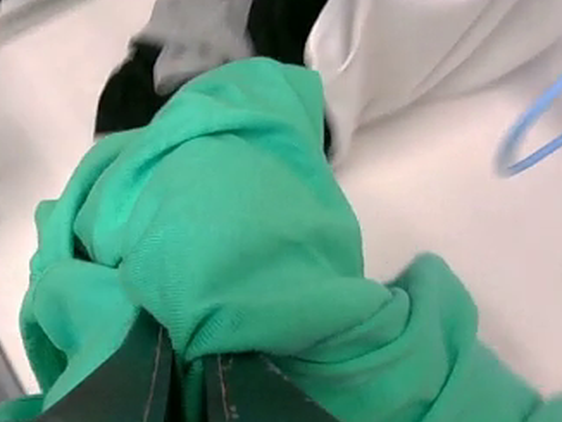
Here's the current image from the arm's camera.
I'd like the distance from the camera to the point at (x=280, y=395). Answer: Its depth is about 3.5 in.
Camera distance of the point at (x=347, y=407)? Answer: 5.4 in or so.
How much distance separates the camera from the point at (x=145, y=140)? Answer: The camera is 5.5 in from the point at (x=145, y=140).
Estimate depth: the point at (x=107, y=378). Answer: Looks like 3.6 in.
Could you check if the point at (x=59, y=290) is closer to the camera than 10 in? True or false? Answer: true
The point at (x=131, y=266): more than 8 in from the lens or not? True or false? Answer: false
